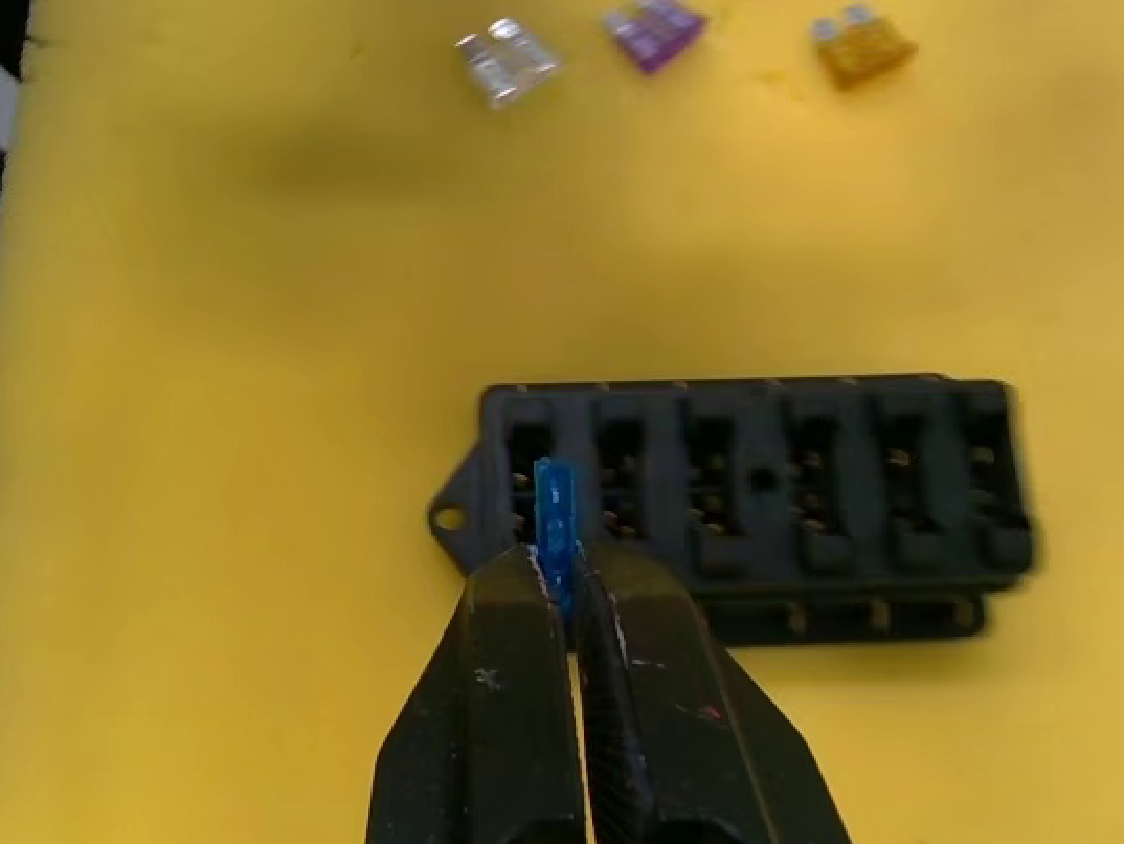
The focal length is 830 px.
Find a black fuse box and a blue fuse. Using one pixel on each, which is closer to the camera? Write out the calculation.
Black fuse box: at (756, 503), depth ≈ 13.3 cm
Blue fuse: at (551, 512), depth ≈ 10.7 cm
Compare the depths: 10.7 < 13.3
Closer to the camera: blue fuse
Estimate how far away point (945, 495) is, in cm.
12.8
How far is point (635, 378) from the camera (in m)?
0.162
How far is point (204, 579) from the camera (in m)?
0.151
